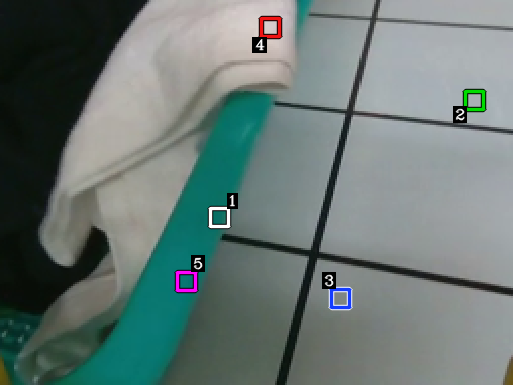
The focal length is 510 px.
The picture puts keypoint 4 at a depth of 13 cm.
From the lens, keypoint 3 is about 22 cm away.
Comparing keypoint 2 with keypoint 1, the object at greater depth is keypoint 2.
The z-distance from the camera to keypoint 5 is 11 cm.
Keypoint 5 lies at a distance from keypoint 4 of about 7 cm.
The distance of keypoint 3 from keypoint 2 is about 15 cm.
